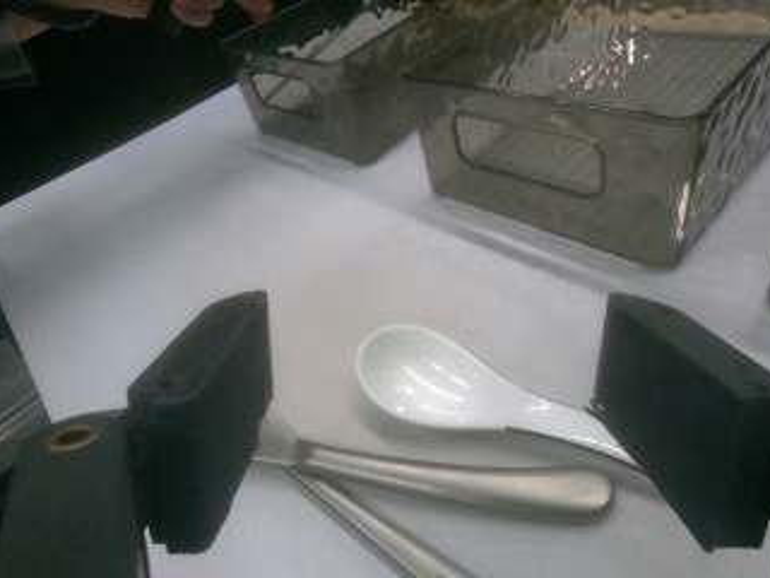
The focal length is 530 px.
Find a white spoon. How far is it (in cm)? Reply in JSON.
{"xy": [427, 381], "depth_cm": 21.1}
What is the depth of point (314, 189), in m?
0.37
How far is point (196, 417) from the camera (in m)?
0.07
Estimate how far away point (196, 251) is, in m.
0.35
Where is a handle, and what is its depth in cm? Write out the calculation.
Position in the image: (566, 494)
Edges: (308, 470), (612, 498)
Span in the image = √((612 - 308)² + (498 - 470)²) = 305 px
Real span ≈ 10.7 cm
Depth = focal length × real span / span in the image = 530 × 10.7 / 305 = 18.6 cm
